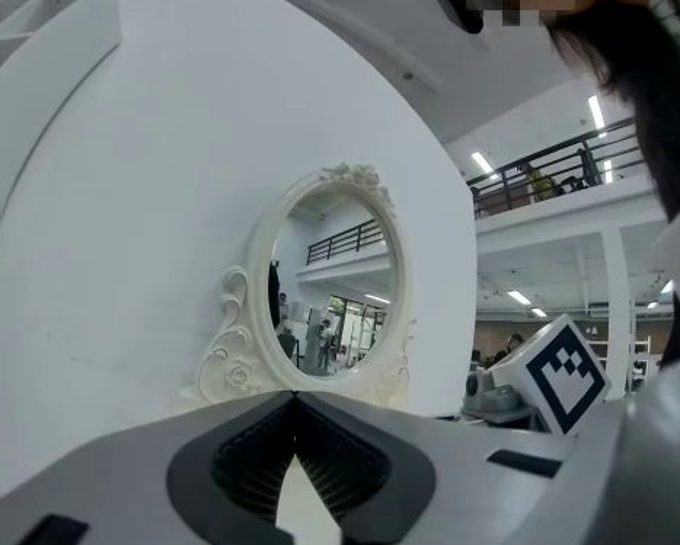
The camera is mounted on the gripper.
So how far away from us is the surface at [446, 118] in this picture in m? Number only.
3.78
What's the depth to the surface at [393, 267] in m? Number only.
0.78
Say the depth of the surface at [433, 335]. In m, please. Number only.
0.86
I'd like to know the distance between the surface at [485, 191] and the surface at [446, 118]. In m, please. Number only.
1.78
